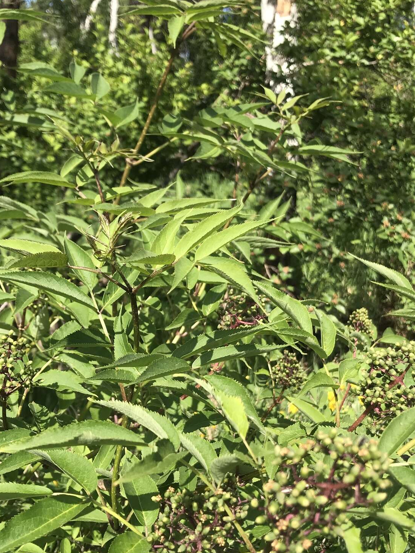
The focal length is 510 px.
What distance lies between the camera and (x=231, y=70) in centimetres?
489

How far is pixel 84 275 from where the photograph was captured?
3.47ft

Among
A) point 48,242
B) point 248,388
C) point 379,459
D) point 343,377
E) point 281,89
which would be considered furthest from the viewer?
point 281,89

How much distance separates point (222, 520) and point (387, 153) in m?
3.68

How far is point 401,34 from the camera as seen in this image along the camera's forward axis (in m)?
4.26

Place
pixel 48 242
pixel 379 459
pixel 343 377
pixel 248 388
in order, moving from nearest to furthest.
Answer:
pixel 379 459 → pixel 343 377 → pixel 48 242 → pixel 248 388

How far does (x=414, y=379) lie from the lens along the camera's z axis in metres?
1.08

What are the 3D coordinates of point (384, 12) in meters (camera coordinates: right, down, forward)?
(1.39, -2.06, 4.16)

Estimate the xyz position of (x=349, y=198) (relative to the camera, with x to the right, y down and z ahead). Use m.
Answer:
(1.10, -0.60, 4.05)

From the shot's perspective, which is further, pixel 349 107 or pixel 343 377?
pixel 349 107

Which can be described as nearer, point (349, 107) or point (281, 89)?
point (349, 107)

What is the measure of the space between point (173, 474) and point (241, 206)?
672mm

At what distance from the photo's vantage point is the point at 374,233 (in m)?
4.14

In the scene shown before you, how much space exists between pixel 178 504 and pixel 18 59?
7403mm

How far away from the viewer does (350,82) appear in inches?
158

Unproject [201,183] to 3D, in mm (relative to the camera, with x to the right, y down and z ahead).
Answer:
(-87, -1209, 6754)

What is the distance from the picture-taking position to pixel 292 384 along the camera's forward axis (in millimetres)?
1690

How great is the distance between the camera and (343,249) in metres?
4.25

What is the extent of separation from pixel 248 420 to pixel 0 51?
6.44m

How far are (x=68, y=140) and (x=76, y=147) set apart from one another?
0.48 ft

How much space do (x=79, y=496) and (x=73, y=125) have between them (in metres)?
1.35

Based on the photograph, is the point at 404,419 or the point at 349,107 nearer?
the point at 404,419

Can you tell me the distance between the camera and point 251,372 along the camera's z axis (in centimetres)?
262
